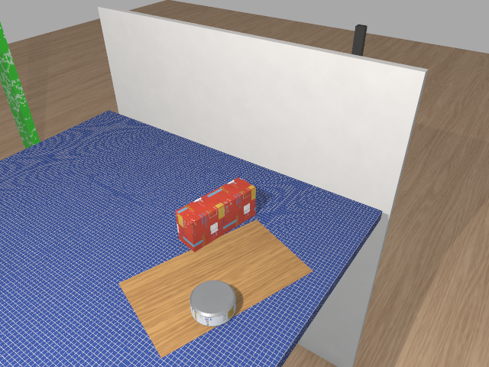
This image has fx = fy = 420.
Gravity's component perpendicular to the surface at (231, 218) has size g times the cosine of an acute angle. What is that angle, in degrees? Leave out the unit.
90
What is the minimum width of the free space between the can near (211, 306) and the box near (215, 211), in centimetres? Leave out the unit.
11.4
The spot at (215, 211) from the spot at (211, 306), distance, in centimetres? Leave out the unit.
22.1
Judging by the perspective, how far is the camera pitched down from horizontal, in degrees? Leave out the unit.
36
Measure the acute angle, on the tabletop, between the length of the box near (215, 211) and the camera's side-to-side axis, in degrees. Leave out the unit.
43
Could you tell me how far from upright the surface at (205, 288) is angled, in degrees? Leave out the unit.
90
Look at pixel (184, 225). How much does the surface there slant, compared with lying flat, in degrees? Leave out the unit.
90
